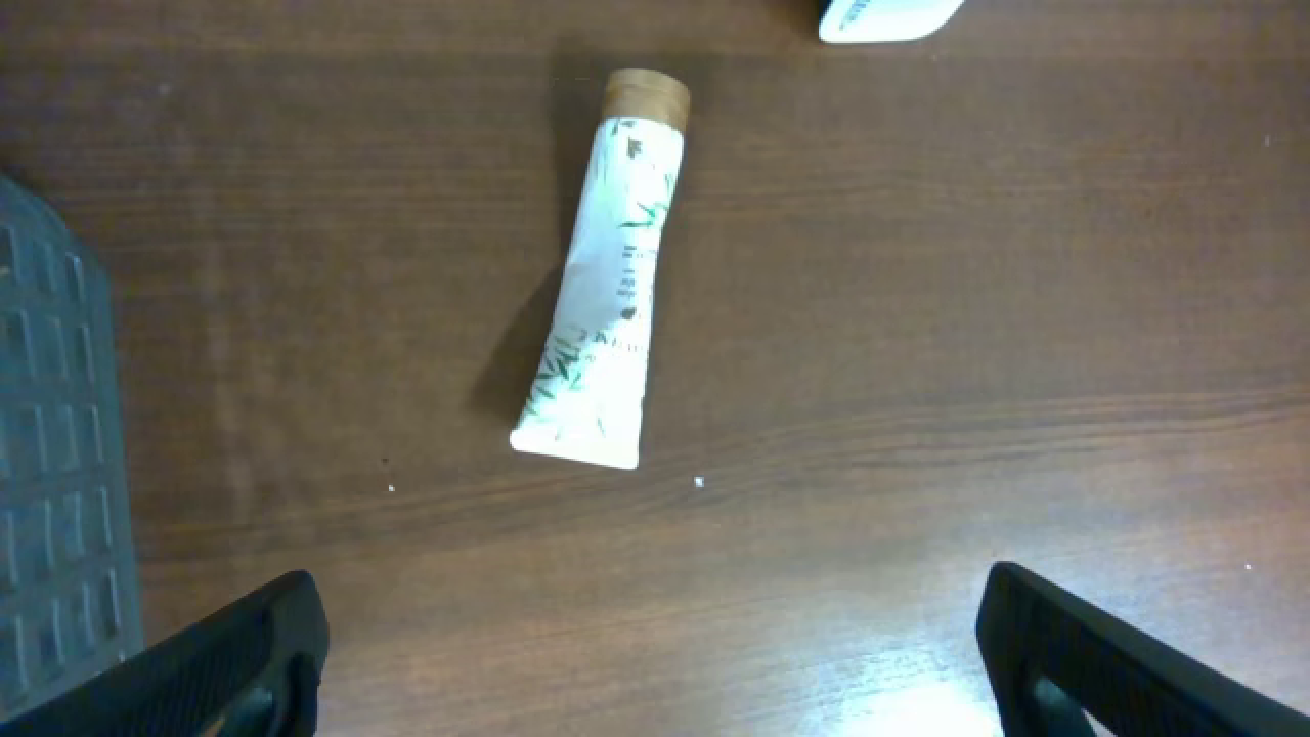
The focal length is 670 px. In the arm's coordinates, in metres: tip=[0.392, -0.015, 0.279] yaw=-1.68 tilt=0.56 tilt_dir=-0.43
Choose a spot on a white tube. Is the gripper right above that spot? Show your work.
White tube: pixel (580, 422)
Spot straight below the gripper: (555, 465)
Offset right in the picture: about 0.011 m
Offset up in the picture: about 0.024 m
Picture right, in the arm's axes = (cos(yaw), sin(yaw)) = (cos(-1.68), sin(-1.68)) = (-0.109, -0.994)
Picture up, in the arm's axes = (-sin(yaw), cos(yaw)) = (0.994, -0.109)
Move = offset right * picture right + offset up * picture up = 0.011 * (-0.109, -0.994) + 0.024 * (0.994, -0.109) = (0.023, -0.014) m
New position = tip + move = (0.392, -0.015) + (0.023, -0.014) = (0.415, -0.029) m
Length of the move = sqrt(0.023^2 + (-0.014)^2) = 0.027 m
Lined up (within 0.02 m)? 0.027 >= 0.02, so no
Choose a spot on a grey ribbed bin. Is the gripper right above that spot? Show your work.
Grey ribbed bin: pixel (70, 602)
Spot straight below the gripper: (555, 465)
Offset right in the picture: about -0.190 m
Offset up in the picture: about -0.048 m
Picture right, in the arm's axes = (cos(yaw), sin(yaw)) = (cos(-1.68), sin(-1.68)) = (-0.109, -0.994)
Picture up, in the arm's axes = (-sin(yaw), cos(yaw)) = (0.994, -0.109)
Move = offset right * picture right + offset up * picture up = -0.190 * (-0.109, -0.994) + (-0.048) * (0.994, -0.109) = (-0.027, 0.194) m
New position = tip + move = (0.392, -0.015) + (-0.027, 0.194) = (0.365, 0.179) m
Length of the move = sqrt((-0.027)^2 + 0.194^2) = 0.196 m
Lined up (within 0.02 m)? 0.196 >= 0.02, so no
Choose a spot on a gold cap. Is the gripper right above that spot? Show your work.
Gold cap: pixel (647, 95)
Spot straight below the gripper: (555, 465)
Offset right in the picture: about 0.041 m
Offset up in the picture: about 0.197 m
Picture right, in the arm's axes = (cos(yaw), sin(yaw)) = (cos(-1.68), sin(-1.68)) = (-0.109, -0.994)
Picture up, in the arm's axes = (-sin(yaw), cos(yaw)) = (0.994, -0.109)
Move = offset right * picture right + offset up * picture up = 0.041 * (-0.109, -0.994) + 0.197 * (0.994, -0.109) = (0.191, -0.062) m
New position = tip + move = (0.392, -0.015) + (0.191, -0.062) = (0.583, -0.077) m
Length of the move = sqrt(0.191^2 + (-0.062)^2) = 0.201 m
Lined up (within 0.02 m)? 0.201 >= 0.02, so no
